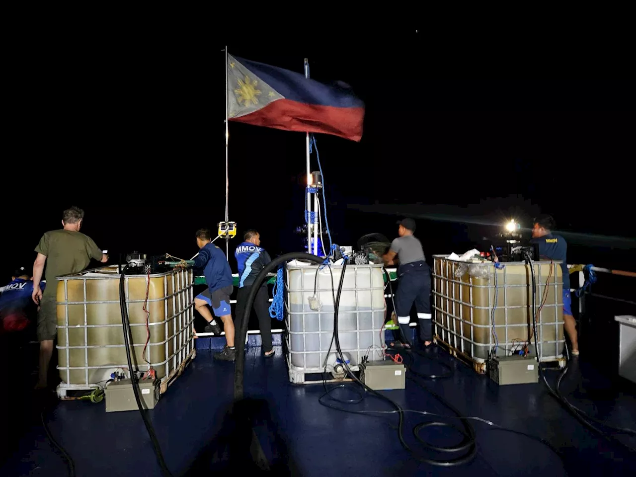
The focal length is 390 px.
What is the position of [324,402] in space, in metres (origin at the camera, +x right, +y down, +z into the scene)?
(0.06, 1.64, 3.88)

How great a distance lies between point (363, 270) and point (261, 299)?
1601 mm

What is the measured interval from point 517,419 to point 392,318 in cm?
286

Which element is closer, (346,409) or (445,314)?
(346,409)

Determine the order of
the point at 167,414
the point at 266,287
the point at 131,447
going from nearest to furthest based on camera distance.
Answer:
1. the point at 131,447
2. the point at 167,414
3. the point at 266,287

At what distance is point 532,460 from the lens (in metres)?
2.82

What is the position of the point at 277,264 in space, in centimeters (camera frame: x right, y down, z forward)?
(-34, 22, 330)

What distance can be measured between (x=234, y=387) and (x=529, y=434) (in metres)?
2.42

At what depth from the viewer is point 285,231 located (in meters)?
64.8

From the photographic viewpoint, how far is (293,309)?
14.3 feet

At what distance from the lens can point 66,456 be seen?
9.48ft

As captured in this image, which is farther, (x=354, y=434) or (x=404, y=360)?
(x=404, y=360)

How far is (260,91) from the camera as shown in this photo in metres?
5.66

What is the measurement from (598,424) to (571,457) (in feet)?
2.35

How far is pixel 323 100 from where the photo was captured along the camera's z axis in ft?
19.3

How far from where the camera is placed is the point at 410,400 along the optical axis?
391 cm

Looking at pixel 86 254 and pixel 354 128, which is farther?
pixel 354 128

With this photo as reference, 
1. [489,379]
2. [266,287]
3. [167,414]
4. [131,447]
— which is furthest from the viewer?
[266,287]

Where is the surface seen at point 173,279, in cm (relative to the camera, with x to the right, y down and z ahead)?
(-166, 47, 446)

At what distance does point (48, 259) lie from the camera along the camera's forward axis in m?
4.38

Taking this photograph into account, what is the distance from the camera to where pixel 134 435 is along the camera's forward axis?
10.7ft

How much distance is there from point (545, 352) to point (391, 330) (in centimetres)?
219

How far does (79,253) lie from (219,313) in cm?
181
